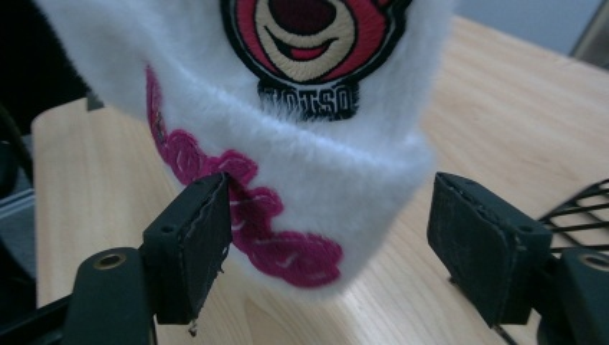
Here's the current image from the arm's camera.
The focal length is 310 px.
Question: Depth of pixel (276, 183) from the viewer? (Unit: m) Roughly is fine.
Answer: It's 0.10 m away.

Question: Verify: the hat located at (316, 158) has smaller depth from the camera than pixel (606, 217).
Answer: Yes.

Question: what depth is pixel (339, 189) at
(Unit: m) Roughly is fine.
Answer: 0.09 m or so.

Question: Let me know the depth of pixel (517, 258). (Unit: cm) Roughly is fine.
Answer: Close to 7 cm.

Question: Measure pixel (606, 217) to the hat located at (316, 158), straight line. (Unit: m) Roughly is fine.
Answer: About 0.27 m.

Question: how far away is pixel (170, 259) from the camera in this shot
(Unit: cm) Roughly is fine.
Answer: About 6 cm from the camera.

